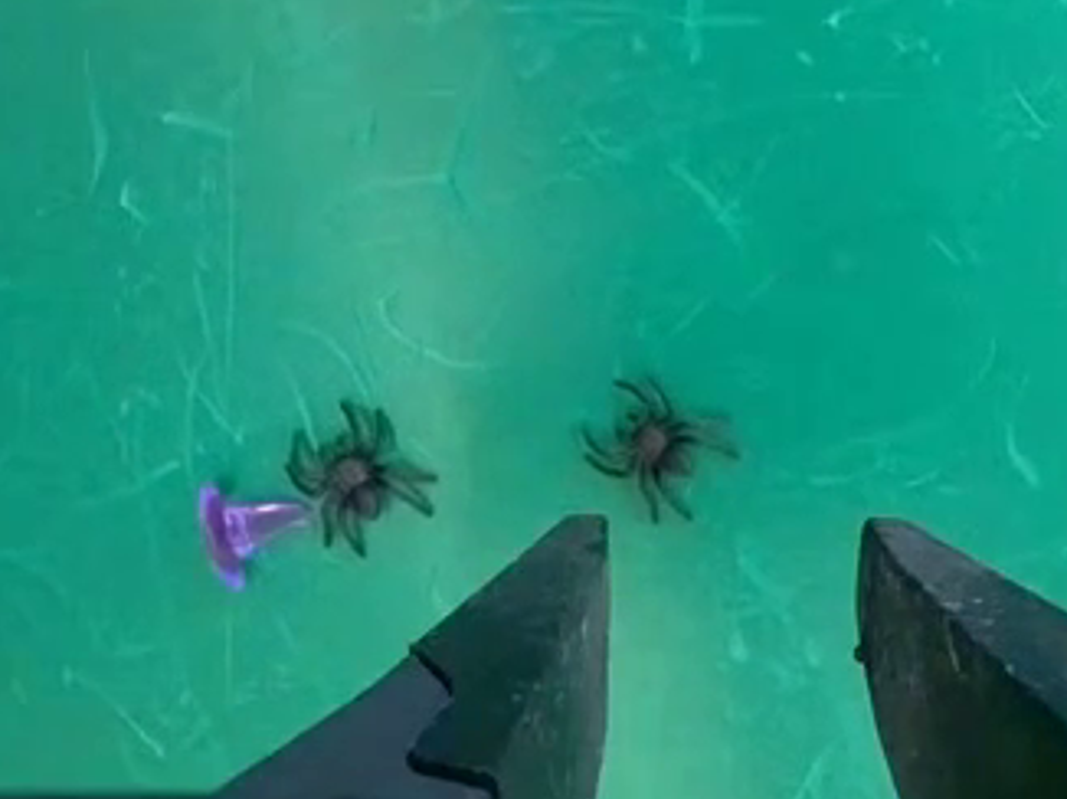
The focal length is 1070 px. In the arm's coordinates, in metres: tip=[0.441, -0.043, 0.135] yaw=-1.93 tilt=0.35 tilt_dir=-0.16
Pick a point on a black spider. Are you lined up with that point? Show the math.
Black spider: at (649, 443)
Spot straight below the gripper: (747, 474)
Gap right in the image ≈ -0.022 m
Gap up in the image ≈ 0.008 m
Image right, in the arm's axes = (cos(yaw), sin(yaw)) = (cos(-1.93), sin(-1.93)) = (-0.352, -0.936)
Image up, in the arm's axes = (-sin(yaw), cos(yaw)) = (0.936, -0.352)
Move = gap right × image right + gap up × image up = -0.022 × (-0.352, -0.936) + 0.008 × (0.936, -0.352) = (0.015, 0.018) m
Goal = tip + move = (0.441, -0.043) + (0.015, 0.018) = (0.456, -0.025) m
Length of the move = √(0.015² + 0.018²) = 0.023 m
Lined up (within 0.02 m)? 0.023 ≥ 0.02, so no
